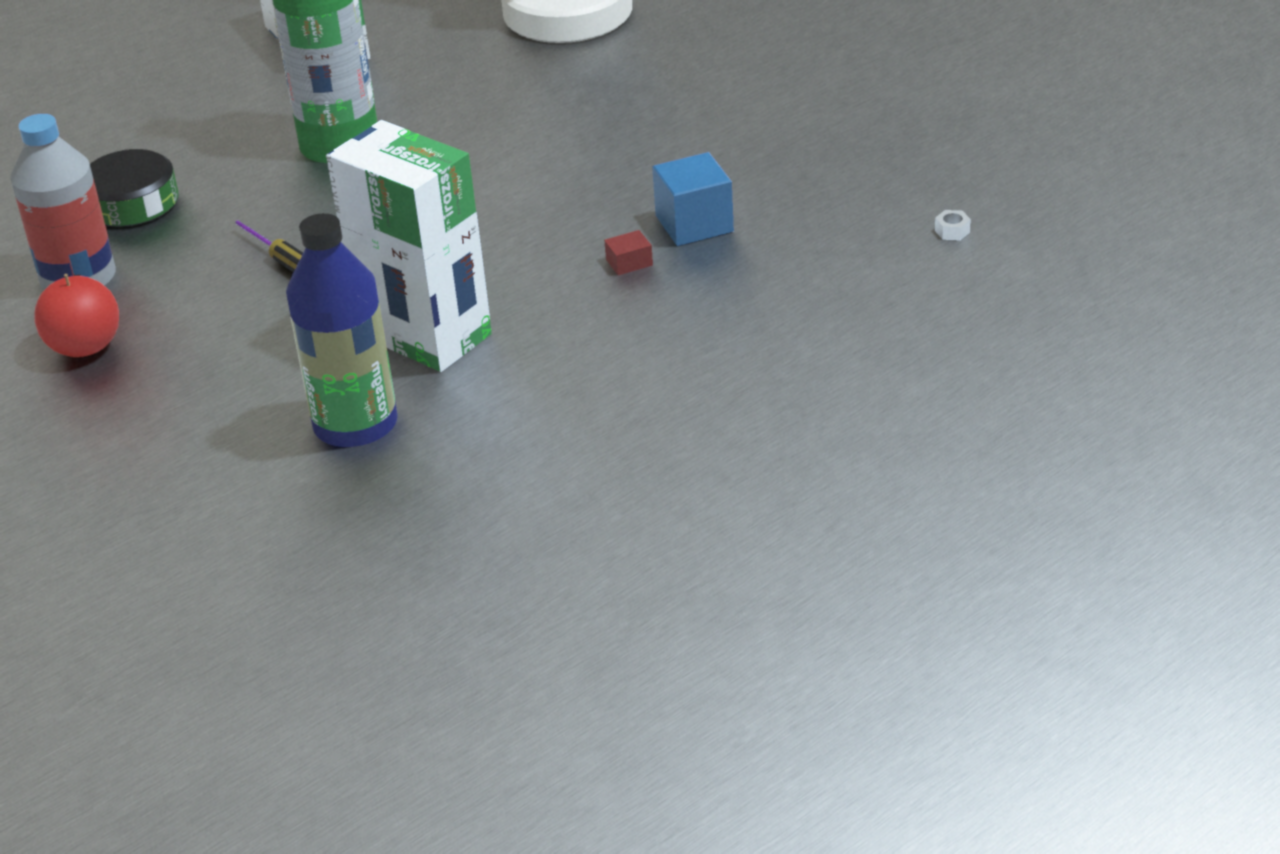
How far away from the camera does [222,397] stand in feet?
5.700

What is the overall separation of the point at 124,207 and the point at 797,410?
0.654 m

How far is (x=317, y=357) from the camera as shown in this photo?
1.627 m

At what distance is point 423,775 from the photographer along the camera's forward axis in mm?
1405

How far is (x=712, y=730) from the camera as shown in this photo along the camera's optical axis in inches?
55.93

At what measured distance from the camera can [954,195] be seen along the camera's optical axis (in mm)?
1904

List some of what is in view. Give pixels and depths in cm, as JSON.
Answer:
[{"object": "can", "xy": [134, 186], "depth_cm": 193.2}, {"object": "block", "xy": [628, 252], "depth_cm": 182.9}]

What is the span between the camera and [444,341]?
68.29 inches

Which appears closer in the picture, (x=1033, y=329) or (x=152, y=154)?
(x=1033, y=329)

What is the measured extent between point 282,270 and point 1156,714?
2.810ft

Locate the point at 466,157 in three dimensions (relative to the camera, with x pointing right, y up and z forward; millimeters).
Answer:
(-133, 207, 1675)

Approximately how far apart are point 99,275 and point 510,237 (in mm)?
353

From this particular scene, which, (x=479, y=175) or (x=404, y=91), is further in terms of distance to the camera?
(x=404, y=91)

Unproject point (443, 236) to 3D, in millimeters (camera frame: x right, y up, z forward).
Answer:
(-152, 148, 1687)

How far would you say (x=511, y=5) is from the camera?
7.106ft

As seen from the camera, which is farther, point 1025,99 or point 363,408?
point 1025,99

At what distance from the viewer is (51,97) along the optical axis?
7.023 ft

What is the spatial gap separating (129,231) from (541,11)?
476mm
